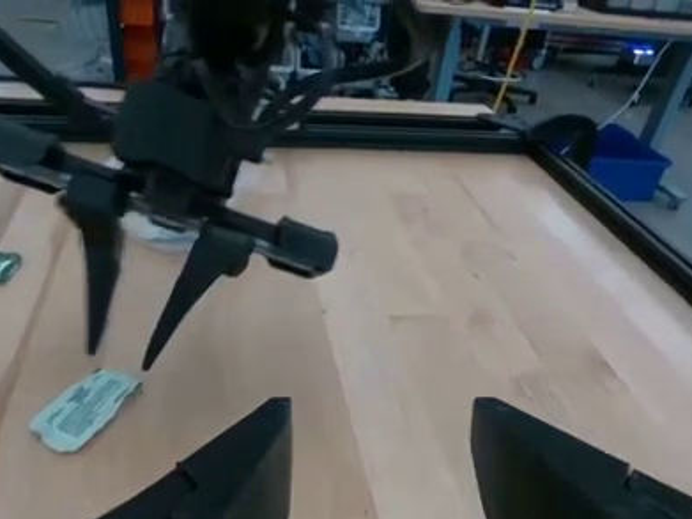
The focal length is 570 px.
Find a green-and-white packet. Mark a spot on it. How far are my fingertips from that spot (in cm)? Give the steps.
Where the fingertips would meet: pixel (379, 417), depth ~ 10.9 cm
Green-and-white packet: pixel (80, 413), depth ~ 30.3 cm
Ahead = object depth - fingertip depth = 30.3 - 10.9 = 19.4 cm
Right of the fingertips ~ -14.1 cm
Down from the fingertips ~ 3.1 cm
Straight-line distance = sqrt(ahead**2 + right**2 + down**2) = sqrt(19.4**2 + (-14.1)**2 + 3.1**2) = 24.2 cm
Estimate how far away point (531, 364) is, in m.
0.376
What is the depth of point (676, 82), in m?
2.574
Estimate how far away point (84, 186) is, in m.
0.271
